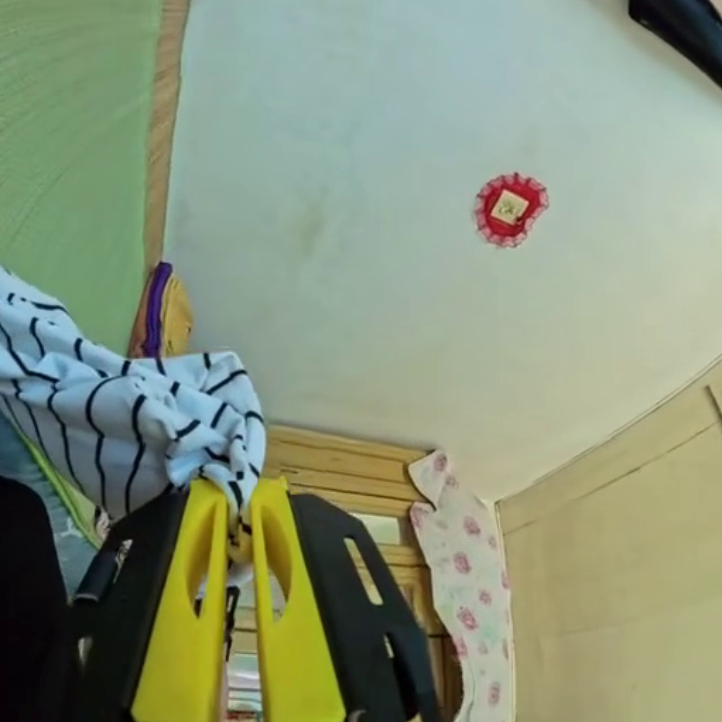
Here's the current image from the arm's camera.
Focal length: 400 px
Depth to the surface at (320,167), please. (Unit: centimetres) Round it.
130 centimetres.
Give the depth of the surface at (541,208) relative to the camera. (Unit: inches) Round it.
57 inches.
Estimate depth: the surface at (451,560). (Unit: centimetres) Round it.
196 centimetres.
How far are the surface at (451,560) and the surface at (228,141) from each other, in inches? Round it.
82 inches.
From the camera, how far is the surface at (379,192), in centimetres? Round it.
138 centimetres.
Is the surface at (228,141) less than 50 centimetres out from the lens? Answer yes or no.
No.
